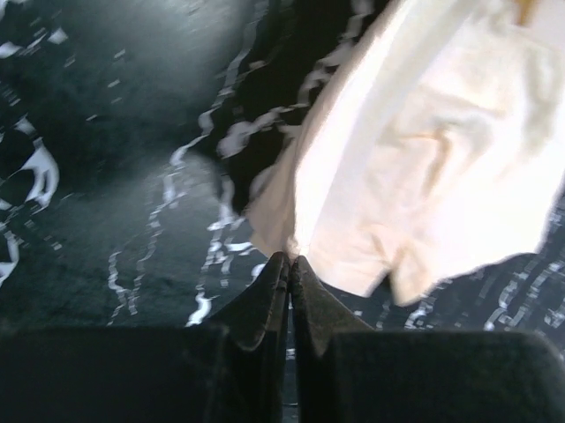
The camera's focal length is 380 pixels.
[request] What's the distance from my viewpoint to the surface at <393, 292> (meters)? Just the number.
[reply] 0.305
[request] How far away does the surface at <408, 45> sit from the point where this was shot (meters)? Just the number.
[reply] 0.213
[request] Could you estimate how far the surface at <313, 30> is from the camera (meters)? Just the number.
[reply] 0.190
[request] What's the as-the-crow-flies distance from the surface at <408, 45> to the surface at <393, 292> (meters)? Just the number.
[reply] 0.185
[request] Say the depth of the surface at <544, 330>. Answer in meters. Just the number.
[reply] 0.488
